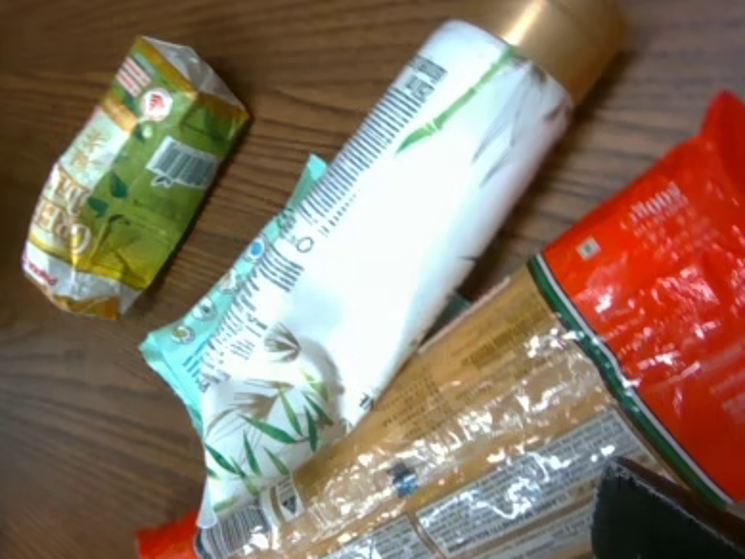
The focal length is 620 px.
<question>Looking at the picture, what's the actual width of the yellow-green packet?
A) 6.5 cm
B) 12.0 cm
C) 22.3 cm</question>
<answer>A</answer>
<question>How long would the yellow-green packet be if I held it up to a ruler?
A) 19.1 cm
B) 13.4 cm
C) 9.4 cm
D) 27.2 cm</question>
<answer>B</answer>
